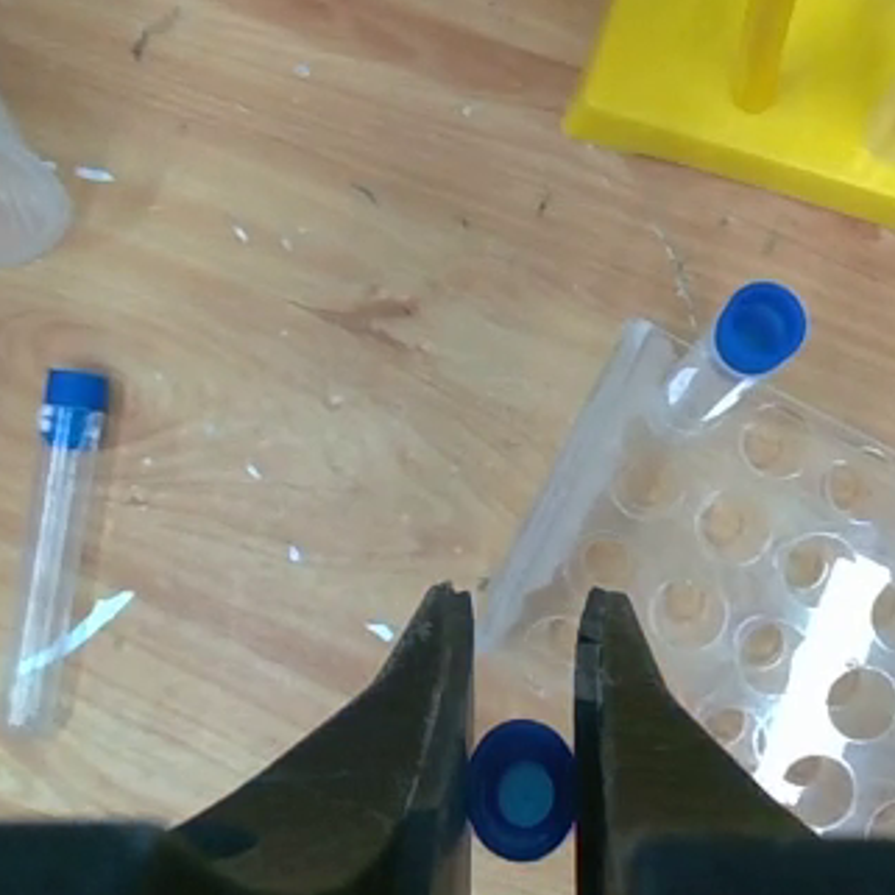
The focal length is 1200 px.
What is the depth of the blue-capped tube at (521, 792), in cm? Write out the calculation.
Physical size ≈ 1.4 cm
Edges: (521, 720), (521, 862)
Size in the image = 862 - 720 = 142 px
Distance from the camera = focal length · physical size / size in the image = 1200 · 1.4 / 142 = 11.8 cm
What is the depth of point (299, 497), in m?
0.272
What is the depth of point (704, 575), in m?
0.267
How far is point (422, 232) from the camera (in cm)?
27.3
